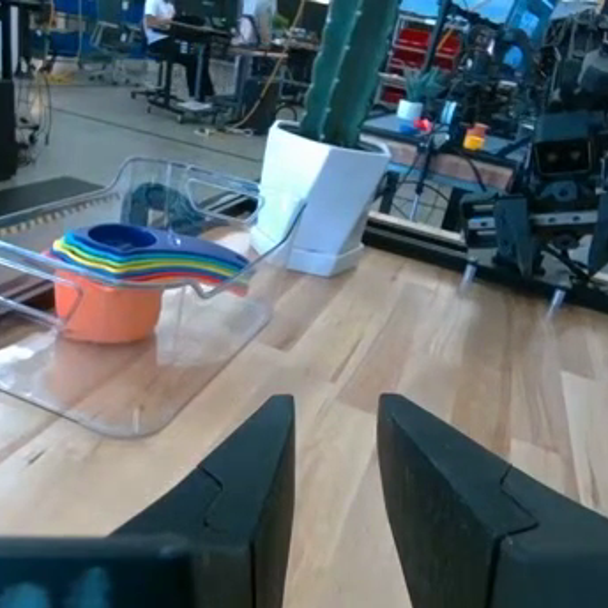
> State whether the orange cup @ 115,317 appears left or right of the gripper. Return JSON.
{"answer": "left"}
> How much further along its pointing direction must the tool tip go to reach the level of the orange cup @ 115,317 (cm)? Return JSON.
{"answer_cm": 29.4}
